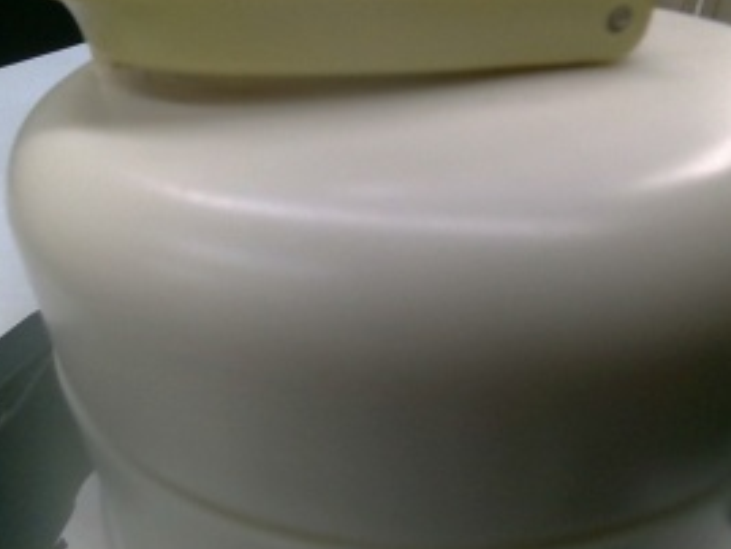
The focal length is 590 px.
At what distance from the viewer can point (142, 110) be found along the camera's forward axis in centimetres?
6.2

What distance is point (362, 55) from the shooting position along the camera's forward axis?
6.1 cm

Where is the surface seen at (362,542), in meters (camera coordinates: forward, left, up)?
(0.054, 0.000, -0.025)

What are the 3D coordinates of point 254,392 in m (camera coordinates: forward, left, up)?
(0.049, 0.009, -0.010)

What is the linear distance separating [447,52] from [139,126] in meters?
0.033

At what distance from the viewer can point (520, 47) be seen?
0.215ft

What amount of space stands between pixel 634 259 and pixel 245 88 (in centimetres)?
4.3

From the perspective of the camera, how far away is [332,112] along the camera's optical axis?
0.202ft

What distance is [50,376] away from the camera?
0.068 meters

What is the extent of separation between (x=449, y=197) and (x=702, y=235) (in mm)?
22

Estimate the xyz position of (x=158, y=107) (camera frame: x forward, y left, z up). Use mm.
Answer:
(62, 22, 18)

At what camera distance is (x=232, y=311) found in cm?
4.8

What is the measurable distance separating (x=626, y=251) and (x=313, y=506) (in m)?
0.035

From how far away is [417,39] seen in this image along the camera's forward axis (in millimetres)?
61

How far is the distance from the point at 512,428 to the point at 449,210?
19mm

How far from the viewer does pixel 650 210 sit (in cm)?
5.2

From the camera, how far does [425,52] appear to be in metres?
0.062

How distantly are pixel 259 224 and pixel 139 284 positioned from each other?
0.012 m
